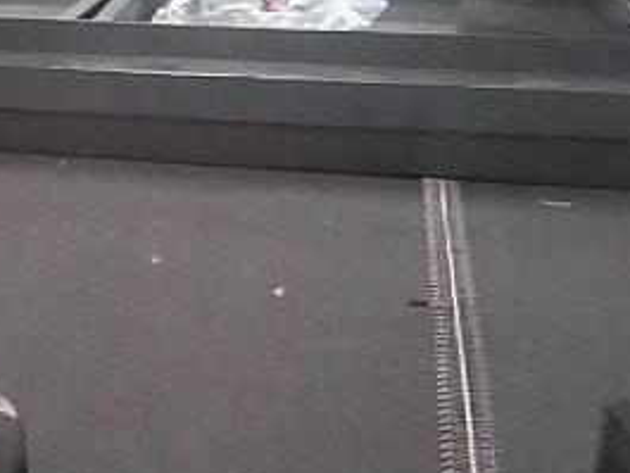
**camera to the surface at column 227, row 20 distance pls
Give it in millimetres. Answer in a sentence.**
In camera coordinates, the surface at column 227, row 20 has a depth of 1620 mm.

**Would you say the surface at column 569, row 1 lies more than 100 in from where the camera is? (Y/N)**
N.

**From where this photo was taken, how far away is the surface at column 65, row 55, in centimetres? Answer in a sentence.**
Seen from the camera, the surface at column 65, row 55 lies at a depth of 120 cm.

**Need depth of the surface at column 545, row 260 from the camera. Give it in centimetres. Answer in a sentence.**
The surface at column 545, row 260 sits 82 cm from the camera.

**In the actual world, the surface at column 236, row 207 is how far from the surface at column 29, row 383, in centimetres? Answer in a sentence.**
Measured point to point, the surface at column 236, row 207 and the surface at column 29, row 383 are 27 cm apart.

